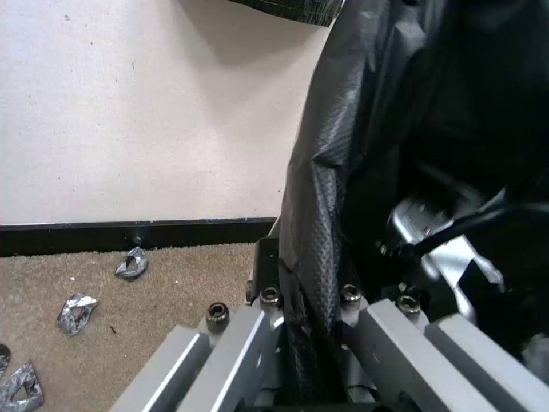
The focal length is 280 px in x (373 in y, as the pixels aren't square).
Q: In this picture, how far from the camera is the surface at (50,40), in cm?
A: 37.4 centimetres
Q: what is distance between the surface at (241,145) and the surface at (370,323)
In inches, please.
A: 18.7 inches
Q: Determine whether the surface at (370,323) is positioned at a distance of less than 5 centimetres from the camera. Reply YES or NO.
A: NO
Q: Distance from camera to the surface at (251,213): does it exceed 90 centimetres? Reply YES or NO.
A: NO
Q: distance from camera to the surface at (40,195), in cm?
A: 47.6 centimetres
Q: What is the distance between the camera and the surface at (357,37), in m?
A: 0.116 metres
